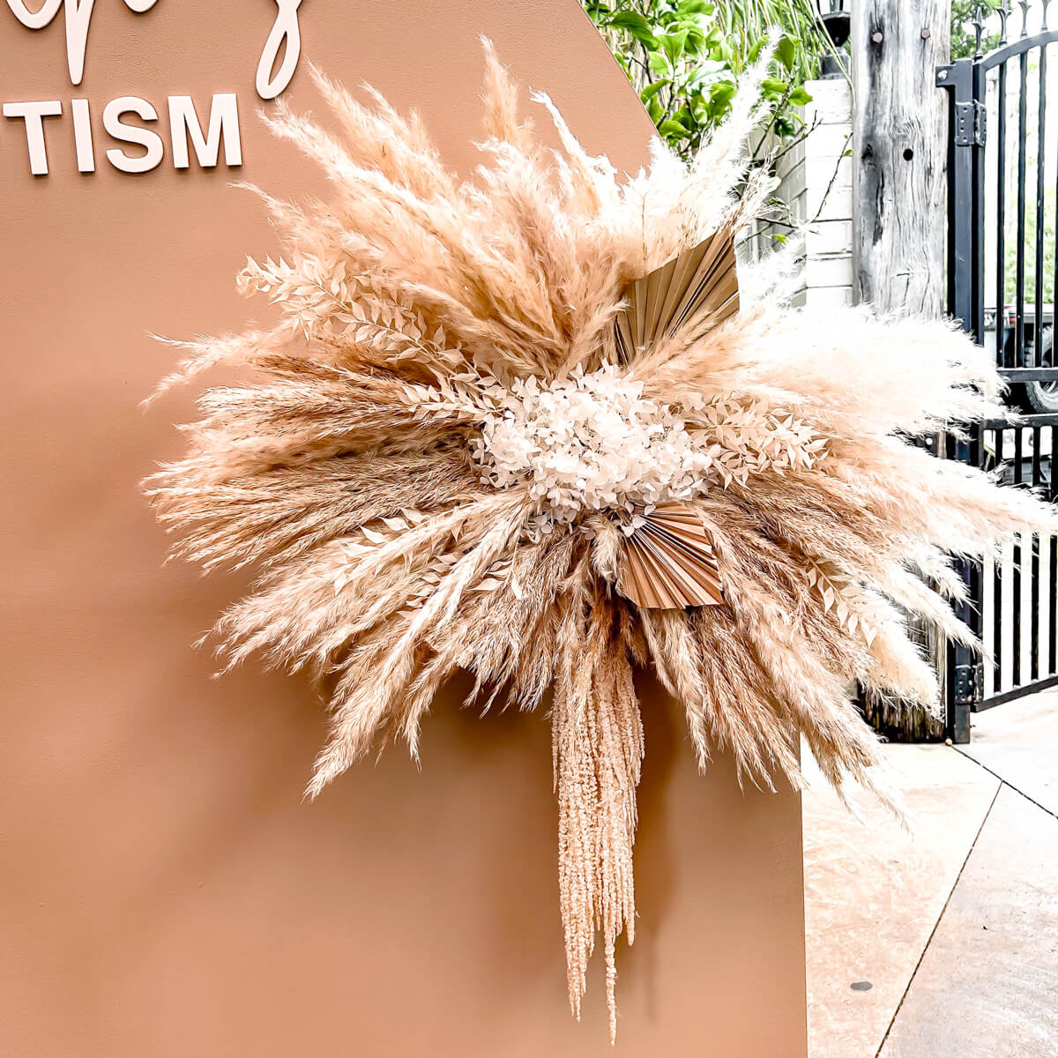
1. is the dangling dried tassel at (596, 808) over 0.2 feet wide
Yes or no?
yes
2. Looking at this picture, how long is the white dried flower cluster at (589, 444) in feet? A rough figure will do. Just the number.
1
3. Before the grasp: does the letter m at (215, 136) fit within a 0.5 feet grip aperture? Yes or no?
yes
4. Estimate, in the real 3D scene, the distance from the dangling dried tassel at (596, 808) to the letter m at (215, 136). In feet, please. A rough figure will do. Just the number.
3
